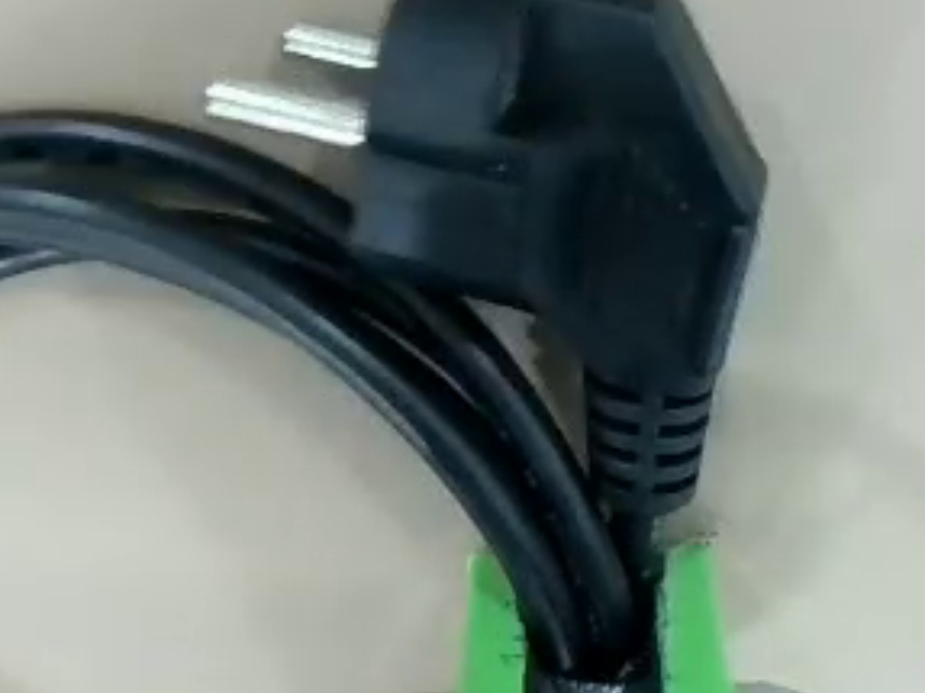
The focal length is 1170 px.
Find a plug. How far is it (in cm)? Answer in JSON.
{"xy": [562, 172], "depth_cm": 11.0}
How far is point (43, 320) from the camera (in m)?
0.140
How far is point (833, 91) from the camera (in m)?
0.132
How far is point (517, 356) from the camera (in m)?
0.138
